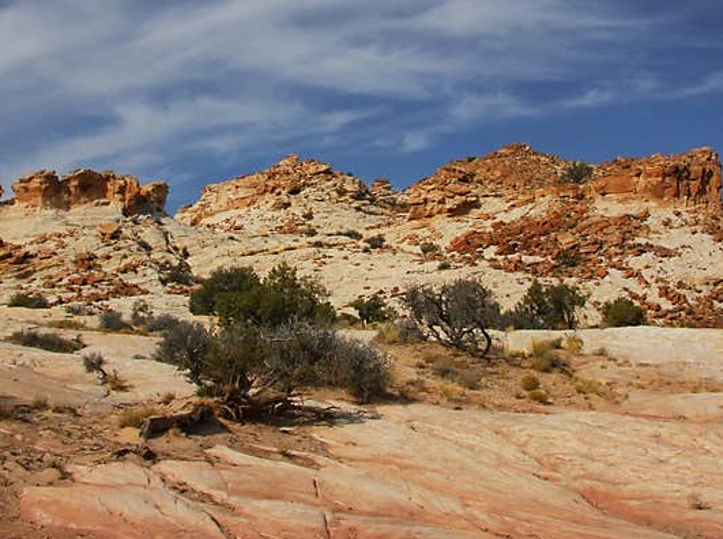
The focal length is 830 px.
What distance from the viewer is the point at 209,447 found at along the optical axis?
9720 millimetres

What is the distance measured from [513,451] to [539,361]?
7.78 metres

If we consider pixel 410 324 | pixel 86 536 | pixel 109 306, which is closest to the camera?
pixel 86 536

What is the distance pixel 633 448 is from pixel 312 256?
3319cm

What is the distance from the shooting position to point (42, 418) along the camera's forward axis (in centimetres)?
1034

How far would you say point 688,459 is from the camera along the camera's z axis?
36.6ft

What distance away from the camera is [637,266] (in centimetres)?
3913

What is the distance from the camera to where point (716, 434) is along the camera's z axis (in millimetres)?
12295

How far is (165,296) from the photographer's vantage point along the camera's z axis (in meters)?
34.3

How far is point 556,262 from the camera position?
135 feet

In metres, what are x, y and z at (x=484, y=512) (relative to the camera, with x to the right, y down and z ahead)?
(1.25, 2.48, 8.57)

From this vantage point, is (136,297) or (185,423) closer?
(185,423)

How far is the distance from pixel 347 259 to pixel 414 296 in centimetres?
2211

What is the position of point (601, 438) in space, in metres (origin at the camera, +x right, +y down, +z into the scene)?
(3.37, 2.38, 11.78)

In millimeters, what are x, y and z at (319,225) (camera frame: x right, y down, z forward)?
(-3017, -3170, 59288)

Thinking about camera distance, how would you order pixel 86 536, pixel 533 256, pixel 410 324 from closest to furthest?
1. pixel 86 536
2. pixel 410 324
3. pixel 533 256

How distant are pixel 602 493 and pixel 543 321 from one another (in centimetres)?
1960

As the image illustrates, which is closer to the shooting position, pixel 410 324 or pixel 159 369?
pixel 159 369

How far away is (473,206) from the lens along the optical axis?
179 feet

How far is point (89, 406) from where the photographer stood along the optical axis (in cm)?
1130

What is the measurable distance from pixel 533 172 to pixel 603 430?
2090 inches

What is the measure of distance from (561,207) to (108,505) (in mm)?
44184

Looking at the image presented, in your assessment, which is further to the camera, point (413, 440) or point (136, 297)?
point (136, 297)
